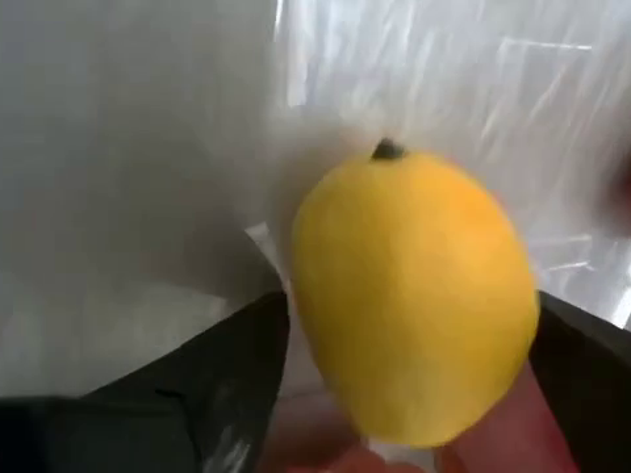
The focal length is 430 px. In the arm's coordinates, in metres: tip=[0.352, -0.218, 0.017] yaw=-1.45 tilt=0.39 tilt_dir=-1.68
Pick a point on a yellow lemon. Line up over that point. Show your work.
Yellow lemon: at (414, 289)
Going straight down, the gripper lands at: (405, 312)
Error right in the picture ≈ -0.012 m (as if seen from straight overhead; perspective puts the point's pixel right of the landing spot)
Error up in the picture ≈ 0.025 m
Picture right, in the arm's axes = (cos(yaw), sin(yaw)) = (cos(-1.45), sin(-1.45)) = (0.121, -0.993)
Picture up, in the arm's axes = (-sin(yaw), cos(yaw)) = (0.993, 0.121)
Move = error right * picture right + error up * picture up = -0.012 * (0.121, -0.993) + 0.025 * (0.993, 0.121) = (0.023, 0.015) m
Target = tip + move = (0.352, -0.218) + (0.023, 0.015) = (0.375, -0.203) m
Length of the move = sqrt(0.023^2 + 0.015^2) = 0.027 m
Lined up before the move (within 0.02 m)? 0.027 >= 0.02, so no
